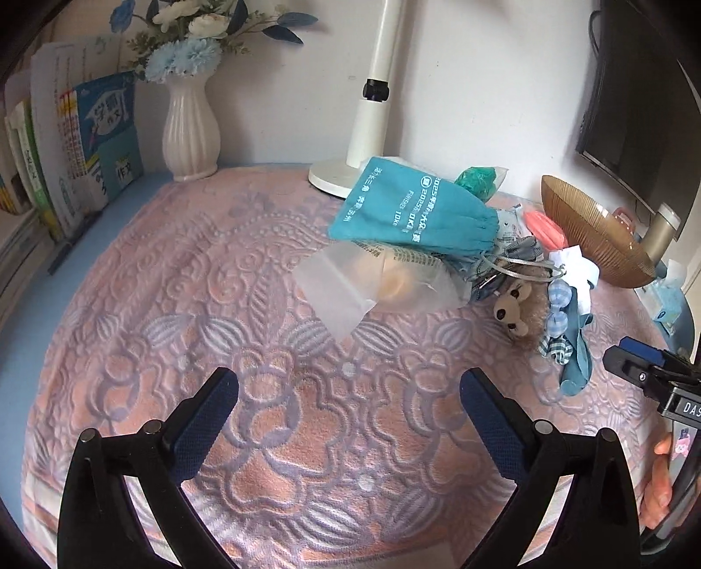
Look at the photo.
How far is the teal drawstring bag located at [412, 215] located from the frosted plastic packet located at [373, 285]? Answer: 75 millimeters
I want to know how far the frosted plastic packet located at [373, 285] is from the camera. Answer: 152 millimeters
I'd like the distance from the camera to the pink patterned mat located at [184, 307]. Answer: 161 millimeters
